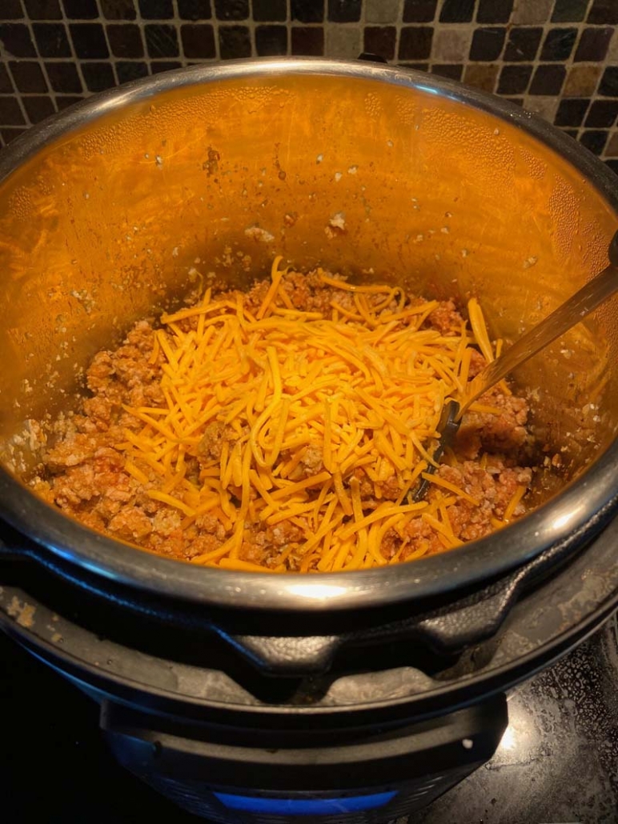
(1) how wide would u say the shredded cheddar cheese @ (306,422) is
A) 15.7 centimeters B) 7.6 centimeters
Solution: A
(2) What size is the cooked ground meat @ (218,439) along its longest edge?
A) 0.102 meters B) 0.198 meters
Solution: B
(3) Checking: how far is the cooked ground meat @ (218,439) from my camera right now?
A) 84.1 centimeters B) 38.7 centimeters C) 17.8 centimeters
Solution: B
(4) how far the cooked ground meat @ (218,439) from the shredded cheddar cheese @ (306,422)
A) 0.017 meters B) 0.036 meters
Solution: B
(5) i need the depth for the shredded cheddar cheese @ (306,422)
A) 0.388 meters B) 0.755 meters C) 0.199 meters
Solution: A
